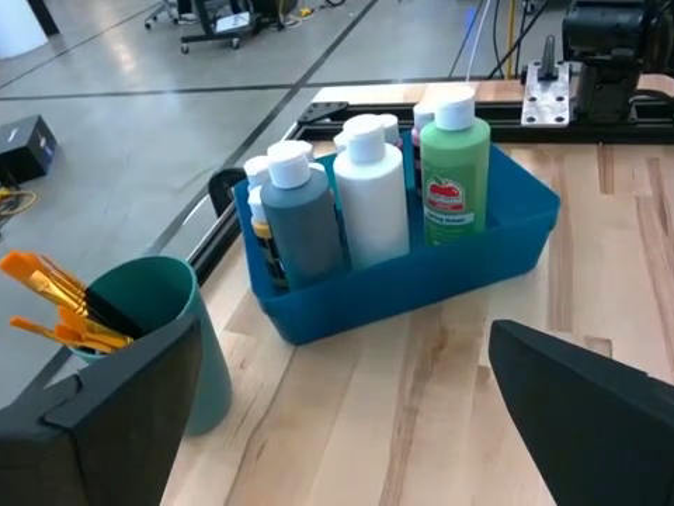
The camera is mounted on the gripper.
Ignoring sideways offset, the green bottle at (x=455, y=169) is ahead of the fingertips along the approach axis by 23.0cm.
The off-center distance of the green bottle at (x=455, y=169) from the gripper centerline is 9.6cm right.
